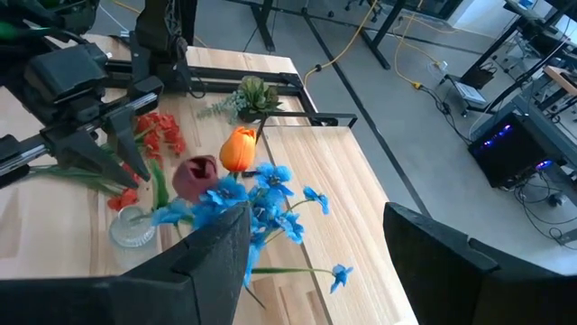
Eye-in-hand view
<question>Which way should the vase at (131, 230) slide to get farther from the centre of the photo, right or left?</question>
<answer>Left</answer>
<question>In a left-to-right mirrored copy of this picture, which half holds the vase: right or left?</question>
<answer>Right</answer>
